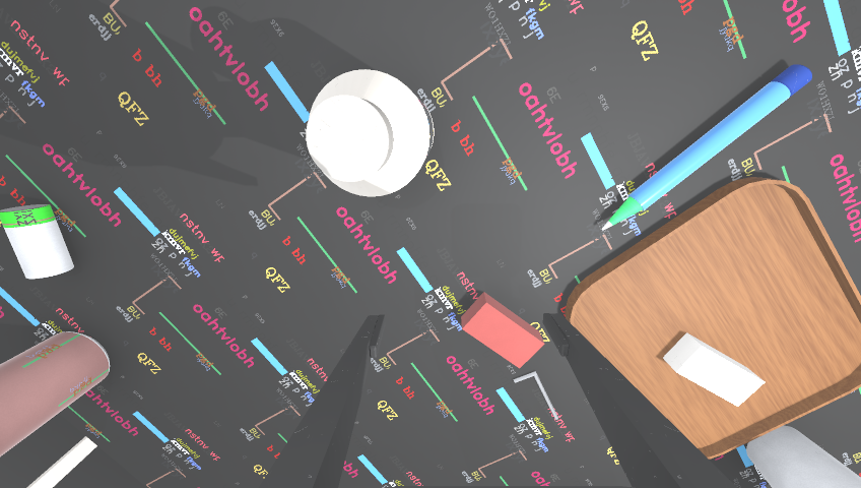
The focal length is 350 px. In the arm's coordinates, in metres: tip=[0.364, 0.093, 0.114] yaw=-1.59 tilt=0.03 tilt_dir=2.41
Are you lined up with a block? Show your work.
Block: at (502, 330)
Spot straight below the gripper: (455, 232)
Error right in the picture ~ 0.035 m
Error up in the picture ~ -0.071 m
Picture right, in the arm's axes = (cos(yaw), sin(yaw)) = (cos(-1.59), sin(-1.59)) = (-0.019, -1.000)
Picture up, in the arm's axes = (-sin(yaw), cos(yaw)) = (1.000, -0.019)
Move = error right * picture right + error up * picture up = 0.035 * (-0.019, -1.000) + (-0.071) * (1.000, -0.019) = (-0.072, -0.034) m
New position = tip + move = (0.364, 0.093) + (-0.072, -0.034) = (0.292, 0.059) m
Length of the move = sqrt((-0.072)**2 + (-0.034)**2) = 0.080 m
Lined up (within 0.02 m)? 0.080 >= 0.02, so no
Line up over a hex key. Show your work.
Hex key: at (541, 388)
Spot straight below the gripper: (455, 232)
Error right in the picture ~ 0.074 m
Error up in the picture ~ -0.138 m
Picture right, in the arm's axes = (cos(yaw), sin(yaw)) = (cos(-1.59), sin(-1.59)) = (-0.019, -1.000)
Picture up, in the arm's axes = (-sin(yaw), cos(yaw)) = (1.000, -0.019)
Move = error right * picture right + error up * picture up = 0.074 * (-0.019, -1.000) + (-0.138) * (1.000, -0.019) = (-0.139, -0.071) m
New position = tip + move = (0.364, 0.093) + (-0.139, -0.071) = (0.225, 0.022) m
Length of the move = sqrt((-0.139)**2 + (-0.071)**2) = 0.156 m
Lined up before moving (within 0.02 m)? 0.156 >= 0.02, so no
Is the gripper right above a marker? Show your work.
Marker: at (714, 140)
Spot straight below the gripper: (455, 232)
Error right in the picture ~ 0.161 m
Error up in the picture ~ 0.062 m
Picture right, in the arm's axes = (cos(yaw), sin(yaw)) = (cos(-1.59), sin(-1.59)) = (-0.019, -1.000)
Picture up, in the arm's axes = (-sin(yaw), cos(yaw)) = (1.000, -0.019)
Move = error right * picture right + error up * picture up = 0.161 * (-0.019, -1.000) + 0.062 * (1.000, -0.019) = (0.059, -0.162) m
New position = tip + move = (0.364, 0.093) + (0.059, -0.162) = (0.423, -0.069) m
Length of the move = sqrt(0.059**2 + (-0.162)**2) = 0.172 m
Lined up (within 0.02 m)? 0.172 >= 0.02, so no
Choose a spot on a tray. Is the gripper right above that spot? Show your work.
Tray: at (735, 302)
Spot straight below the gripper: (455, 232)
Error right in the picture ~ 0.211 m
Error up in the picture ~ -0.056 m
Picture right, in the arm's axes = (cos(yaw), sin(yaw)) = (cos(-1.59), sin(-1.59)) = (-0.019, -1.000)
Picture up, in the arm's axes = (-sin(yaw), cos(yaw)) = (1.000, -0.019)
Move = error right * picture right + error up * picture up = 0.211 * (-0.019, -1.000) + (-0.056) * (1.000, -0.019) = (-0.060, -0.210) m
New position = tip + move = (0.364, 0.093) + (-0.060, -0.210) = (0.304, -0.117) m
Length of the move = sqrt((-0.060)**2 + (-0.210)**2) = 0.218 m
Lined up (within 0.02 m)? 0.218 >= 0.02, so no
